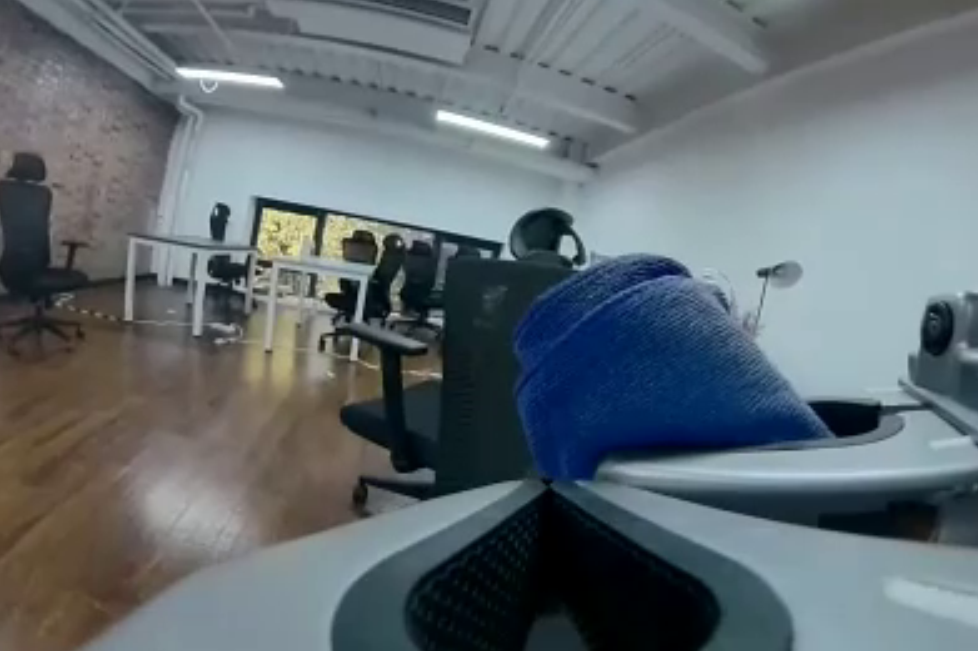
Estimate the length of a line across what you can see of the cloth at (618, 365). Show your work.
Physical span ≈ 8.0 cm
Edge pixels: (515, 382), (757, 343)
Span in pixels = √((757 - 515)² + (382 - 343)²) = 245 px
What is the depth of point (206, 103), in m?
3.501
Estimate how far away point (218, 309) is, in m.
3.436
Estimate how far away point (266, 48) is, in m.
3.137
